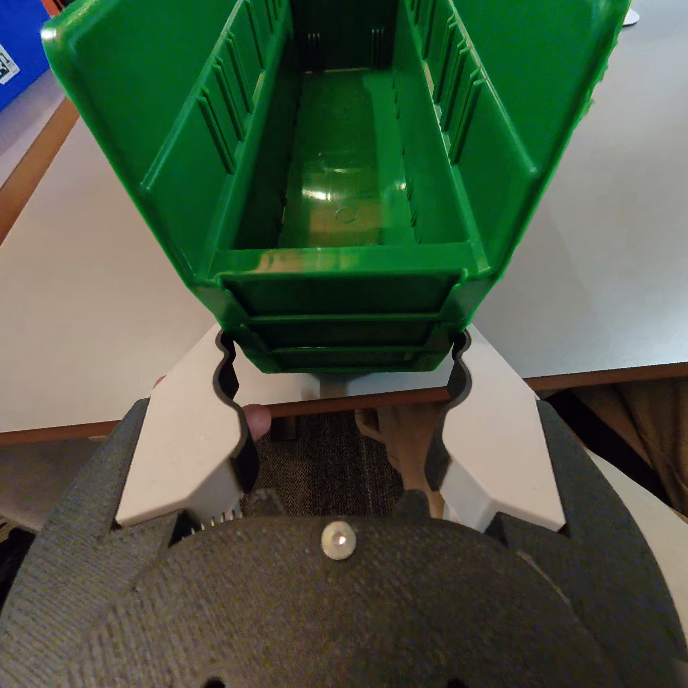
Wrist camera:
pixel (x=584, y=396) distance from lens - 34 centimeters
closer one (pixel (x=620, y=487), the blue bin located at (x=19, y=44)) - pixel (x=620, y=487)
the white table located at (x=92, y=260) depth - 25 centimeters
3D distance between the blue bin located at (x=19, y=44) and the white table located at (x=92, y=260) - 40 centimeters
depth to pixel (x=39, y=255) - 25 centimeters
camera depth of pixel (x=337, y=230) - 18 centimeters
